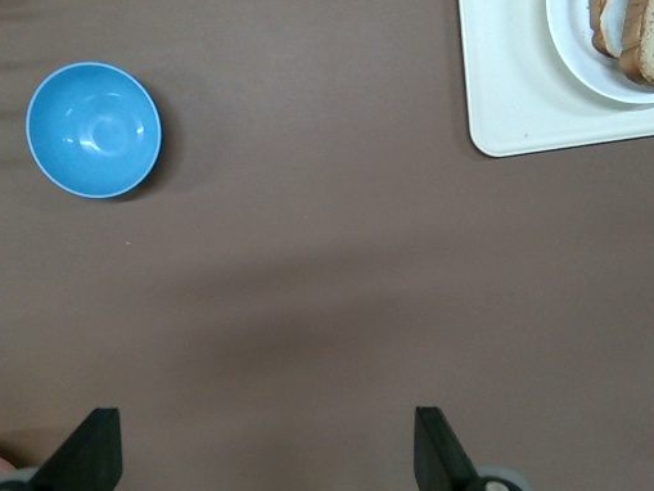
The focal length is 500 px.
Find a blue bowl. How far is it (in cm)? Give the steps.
Position in the image: (93, 121)
Endpoints: (27, 129), (161, 129)
Size in the image = 161 - 27 = 134 px
Physical size: about 13.1 cm
Distance from the camera = focal length * physical size / size in the image = 500 * 13.1 / 134 = 48.9 cm
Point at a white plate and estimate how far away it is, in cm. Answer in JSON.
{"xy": [598, 72], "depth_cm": 55.3}
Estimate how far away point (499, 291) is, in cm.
58.7
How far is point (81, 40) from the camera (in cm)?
53.4
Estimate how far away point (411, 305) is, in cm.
58.8
